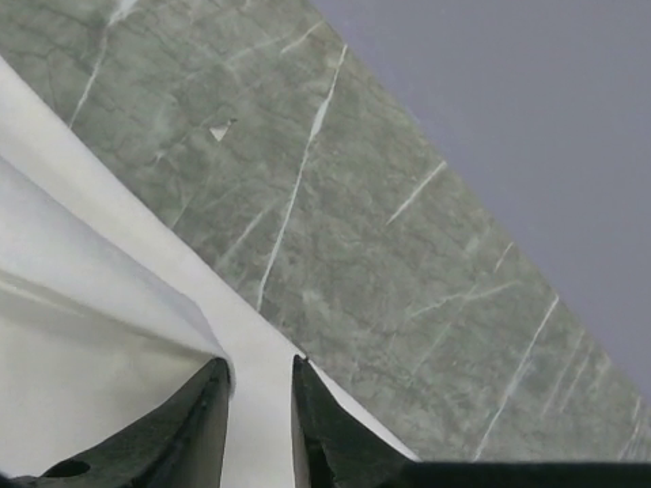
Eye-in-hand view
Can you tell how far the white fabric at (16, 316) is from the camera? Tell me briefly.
In this image, the depth of the white fabric at (16, 316) is roughly 0.177 m.
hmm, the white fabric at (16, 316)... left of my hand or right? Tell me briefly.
From the hand's current position, the white fabric at (16, 316) is to the left.
